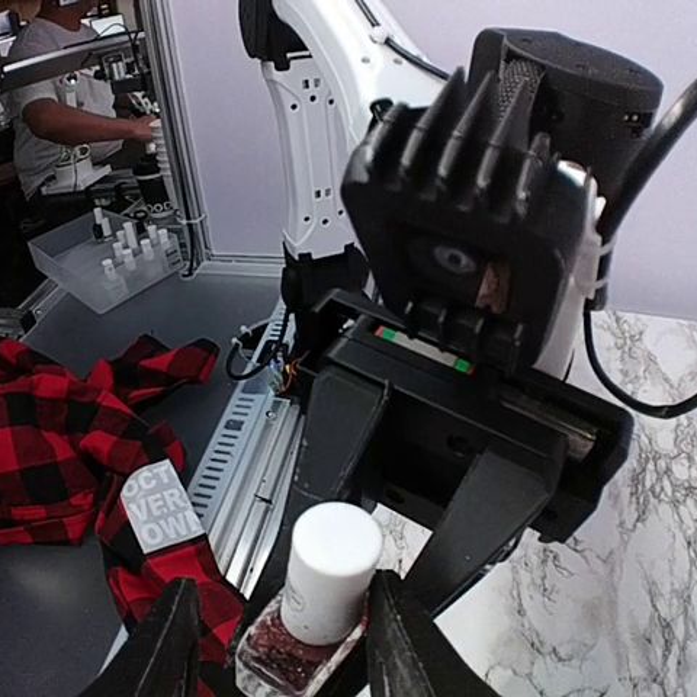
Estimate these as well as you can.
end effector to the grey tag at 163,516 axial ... 211 millimetres
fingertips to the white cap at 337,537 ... Right by 9 millimetres; up by 24 millimetres; back by 5 millimetres
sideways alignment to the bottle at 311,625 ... Right by 5 millimetres
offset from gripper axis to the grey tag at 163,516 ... Left by 89 millimetres; down by 193 millimetres
